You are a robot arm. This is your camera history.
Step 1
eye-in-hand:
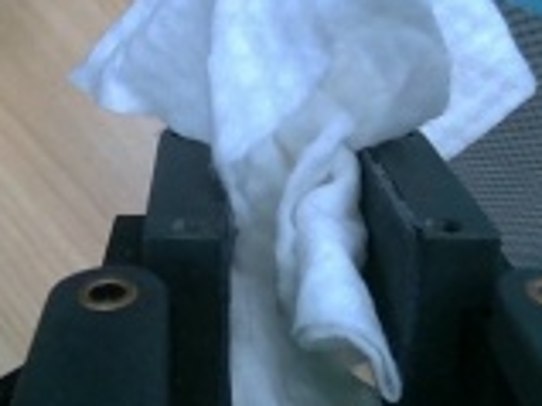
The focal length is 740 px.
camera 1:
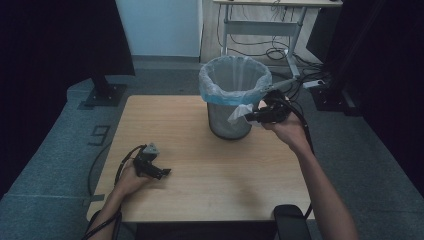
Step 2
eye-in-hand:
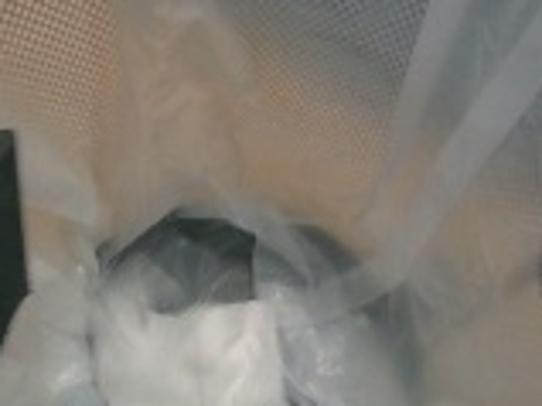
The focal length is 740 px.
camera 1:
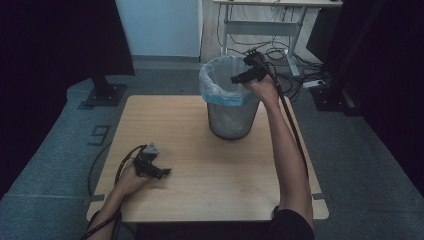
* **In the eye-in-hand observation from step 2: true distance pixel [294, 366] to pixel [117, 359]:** 8 centimeters
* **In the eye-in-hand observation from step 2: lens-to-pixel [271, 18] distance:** 25 centimeters
